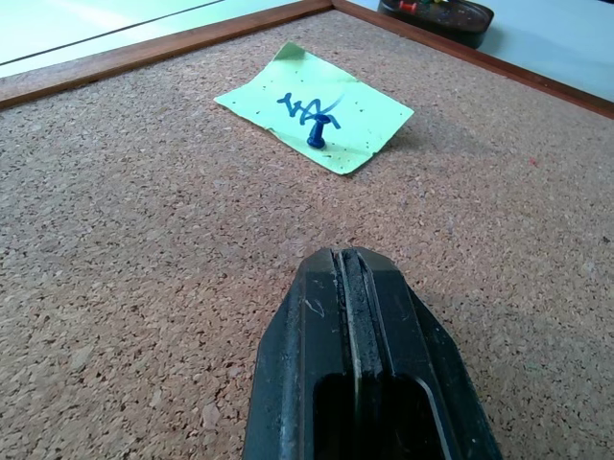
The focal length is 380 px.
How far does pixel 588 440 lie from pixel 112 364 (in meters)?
0.115

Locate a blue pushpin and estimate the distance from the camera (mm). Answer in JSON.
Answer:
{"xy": [317, 134], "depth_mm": 155}

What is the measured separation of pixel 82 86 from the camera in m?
0.162

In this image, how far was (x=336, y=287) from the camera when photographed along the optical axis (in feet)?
0.250

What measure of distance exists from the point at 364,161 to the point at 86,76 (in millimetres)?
128

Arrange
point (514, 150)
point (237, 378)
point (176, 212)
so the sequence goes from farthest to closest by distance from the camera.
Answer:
point (514, 150) > point (176, 212) > point (237, 378)

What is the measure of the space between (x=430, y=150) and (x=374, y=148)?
0.026 meters

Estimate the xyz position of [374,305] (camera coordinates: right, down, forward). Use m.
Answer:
(0.012, 0.013, 0.070)

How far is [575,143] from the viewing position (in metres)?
0.188

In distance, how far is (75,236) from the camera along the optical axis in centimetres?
10.9

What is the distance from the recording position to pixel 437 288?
115mm

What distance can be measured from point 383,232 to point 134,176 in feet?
0.287

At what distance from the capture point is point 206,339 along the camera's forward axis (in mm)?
94

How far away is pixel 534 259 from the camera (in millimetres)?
129

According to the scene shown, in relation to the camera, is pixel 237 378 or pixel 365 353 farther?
pixel 237 378

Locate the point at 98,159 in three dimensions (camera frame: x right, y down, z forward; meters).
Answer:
(-0.075, -0.026, 0.132)

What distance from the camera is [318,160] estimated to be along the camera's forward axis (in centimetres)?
14.9

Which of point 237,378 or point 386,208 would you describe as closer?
point 237,378
